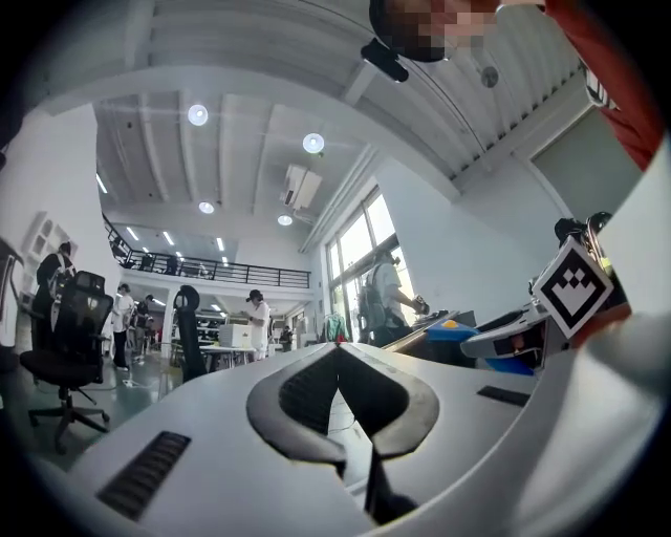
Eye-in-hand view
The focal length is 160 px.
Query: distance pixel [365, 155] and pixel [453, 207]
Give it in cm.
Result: 296.2 cm
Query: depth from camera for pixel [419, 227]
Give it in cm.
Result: 270.2 cm
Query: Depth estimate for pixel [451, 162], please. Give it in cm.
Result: 176.9 cm
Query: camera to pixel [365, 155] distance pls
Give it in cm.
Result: 389.8 cm
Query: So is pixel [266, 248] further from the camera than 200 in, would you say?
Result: Yep
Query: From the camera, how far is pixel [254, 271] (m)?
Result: 6.045 m
